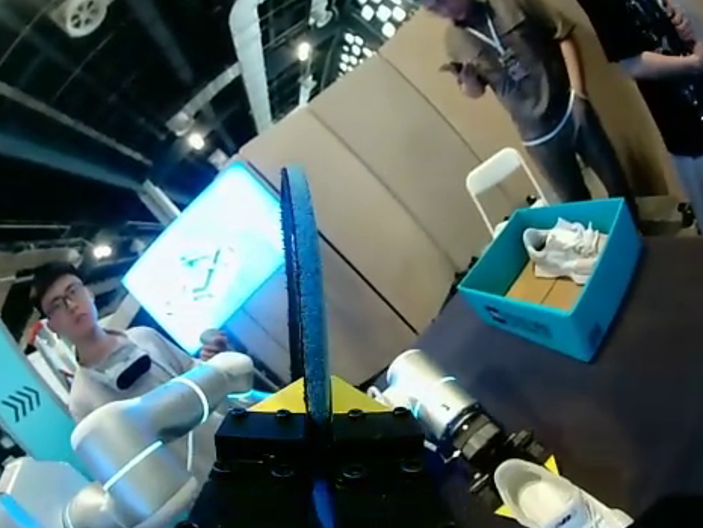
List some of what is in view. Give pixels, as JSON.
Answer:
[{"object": "insole", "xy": [303, 283]}, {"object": "shoe", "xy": [557, 503]}]

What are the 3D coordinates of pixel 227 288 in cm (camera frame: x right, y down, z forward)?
(-71.6, 14.2, 174.7)

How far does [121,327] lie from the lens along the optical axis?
6.396 ft

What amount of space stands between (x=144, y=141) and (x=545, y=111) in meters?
6.06

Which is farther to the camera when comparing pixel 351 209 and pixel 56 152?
pixel 56 152

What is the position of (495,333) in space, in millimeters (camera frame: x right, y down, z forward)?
(367, 174, 738)

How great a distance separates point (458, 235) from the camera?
7.965ft

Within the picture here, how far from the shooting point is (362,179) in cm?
219.0

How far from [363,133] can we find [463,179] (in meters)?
0.88

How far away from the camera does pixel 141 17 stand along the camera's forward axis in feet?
8.51

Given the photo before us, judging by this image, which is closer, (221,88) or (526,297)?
(526,297)

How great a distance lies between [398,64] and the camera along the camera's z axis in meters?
2.21

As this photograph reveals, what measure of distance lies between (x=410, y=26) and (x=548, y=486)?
283.7cm

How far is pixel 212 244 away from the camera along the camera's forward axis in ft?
5.61

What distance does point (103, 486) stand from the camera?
0.797ft

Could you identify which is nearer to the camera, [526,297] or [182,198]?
[526,297]

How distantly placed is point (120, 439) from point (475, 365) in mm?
735

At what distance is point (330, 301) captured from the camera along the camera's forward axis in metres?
2.06
